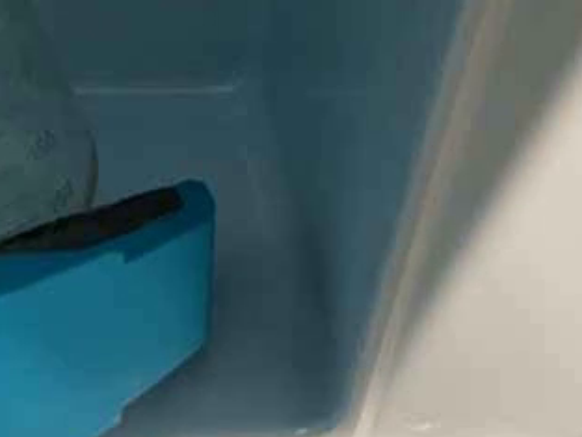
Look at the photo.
[INFO] the point at (320, 173) distance from lens (cm): 17.9
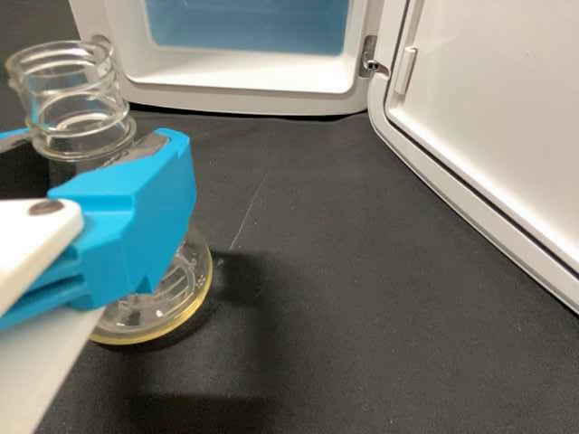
[INFO] the point at (142, 396) distance from lens (cm): 19.2
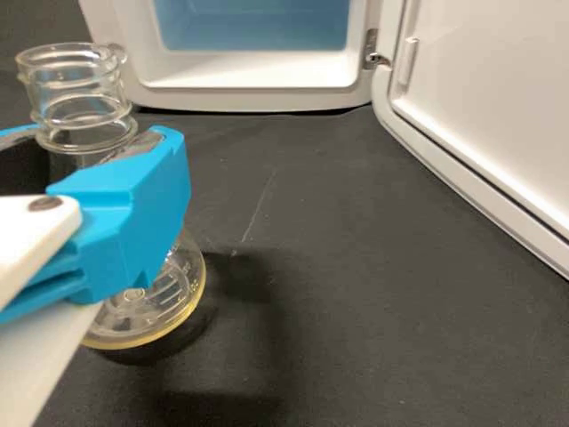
[INFO] the open door at pixel (480, 116) distance from lens (cm): 26.0
